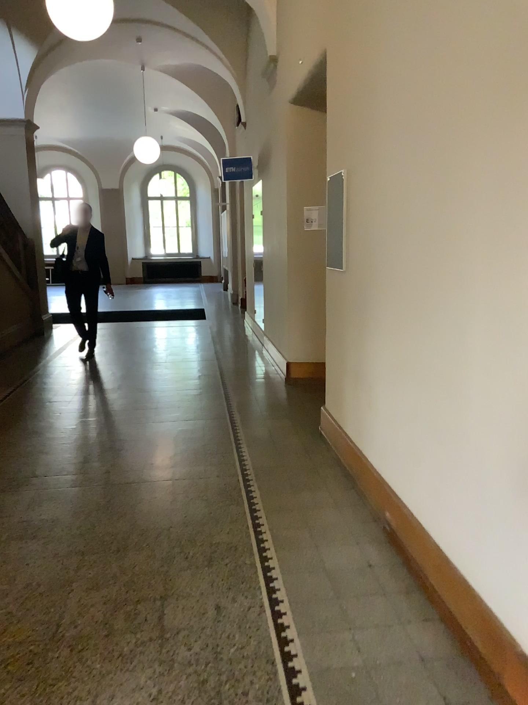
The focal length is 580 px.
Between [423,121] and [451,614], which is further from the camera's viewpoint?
[423,121]

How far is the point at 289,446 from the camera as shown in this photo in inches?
162

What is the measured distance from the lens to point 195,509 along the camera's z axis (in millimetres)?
3160

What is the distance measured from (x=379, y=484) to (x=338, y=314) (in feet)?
3.97

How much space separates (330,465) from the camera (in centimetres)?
377

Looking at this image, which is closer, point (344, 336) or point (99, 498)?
point (99, 498)

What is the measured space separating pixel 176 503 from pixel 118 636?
1.10m

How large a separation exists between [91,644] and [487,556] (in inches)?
56.3

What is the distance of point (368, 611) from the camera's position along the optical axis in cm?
227

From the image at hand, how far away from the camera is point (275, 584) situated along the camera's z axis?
8.05 ft

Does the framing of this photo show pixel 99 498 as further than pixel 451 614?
Yes

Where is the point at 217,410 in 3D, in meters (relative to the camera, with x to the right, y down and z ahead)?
(-0.39, 0.56, 4.98)

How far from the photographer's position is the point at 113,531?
2.93m

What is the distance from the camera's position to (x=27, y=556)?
2.71 m

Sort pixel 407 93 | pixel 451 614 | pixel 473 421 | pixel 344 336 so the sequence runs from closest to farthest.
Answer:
pixel 473 421
pixel 451 614
pixel 407 93
pixel 344 336

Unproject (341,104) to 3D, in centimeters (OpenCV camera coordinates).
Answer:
(48, -147, 359)

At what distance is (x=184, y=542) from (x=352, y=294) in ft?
5.53

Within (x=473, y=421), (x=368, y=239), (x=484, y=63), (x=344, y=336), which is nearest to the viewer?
(x=484, y=63)

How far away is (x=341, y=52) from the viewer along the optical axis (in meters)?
3.47

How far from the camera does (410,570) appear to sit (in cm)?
252

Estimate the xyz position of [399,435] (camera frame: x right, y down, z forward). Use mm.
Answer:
(651, 432, 2795)

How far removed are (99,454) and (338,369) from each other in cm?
173

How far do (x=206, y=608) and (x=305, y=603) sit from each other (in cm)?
39
